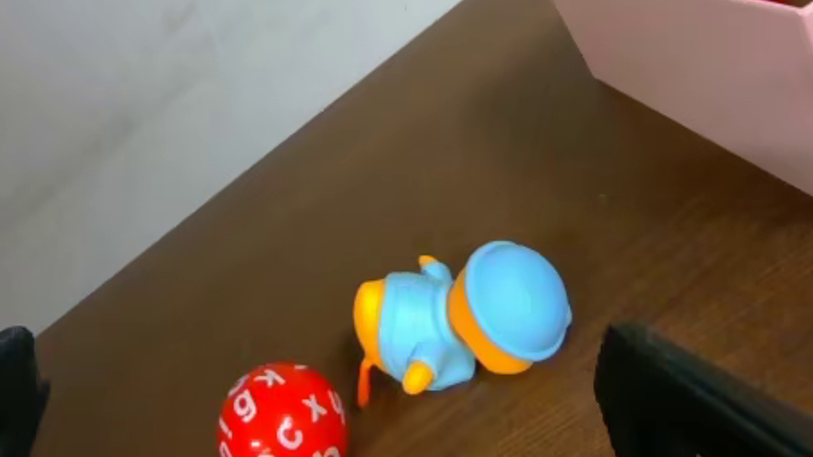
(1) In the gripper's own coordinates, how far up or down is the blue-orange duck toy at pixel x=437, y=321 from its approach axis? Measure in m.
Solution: 0.123m down
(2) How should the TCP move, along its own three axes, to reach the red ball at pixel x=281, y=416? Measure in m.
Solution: 0.019m left, 0.154m down, 0.114m forward
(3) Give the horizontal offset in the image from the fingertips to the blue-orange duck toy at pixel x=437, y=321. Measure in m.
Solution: 0.054m right
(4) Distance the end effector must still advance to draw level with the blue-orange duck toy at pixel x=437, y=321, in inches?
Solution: 5.6in
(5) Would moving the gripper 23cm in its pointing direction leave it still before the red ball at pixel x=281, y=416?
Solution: No
